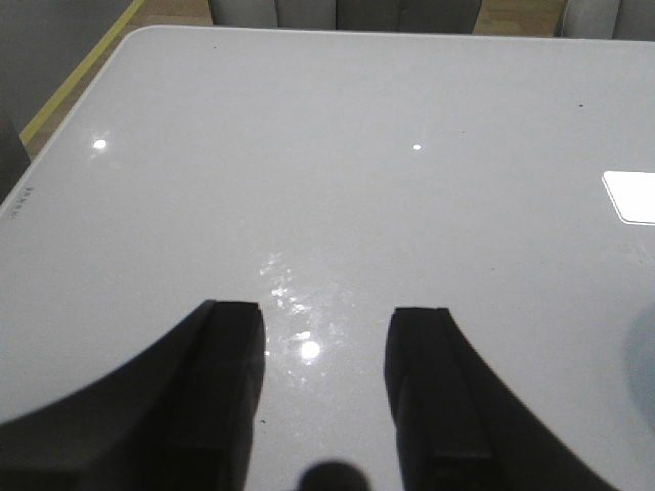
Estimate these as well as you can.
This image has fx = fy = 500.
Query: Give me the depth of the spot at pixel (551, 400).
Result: 35.9cm
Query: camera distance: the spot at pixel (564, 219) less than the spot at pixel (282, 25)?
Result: Yes
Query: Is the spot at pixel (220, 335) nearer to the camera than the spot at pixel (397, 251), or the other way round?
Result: The spot at pixel (220, 335)
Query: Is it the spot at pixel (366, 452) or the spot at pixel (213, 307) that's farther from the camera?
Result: The spot at pixel (366, 452)
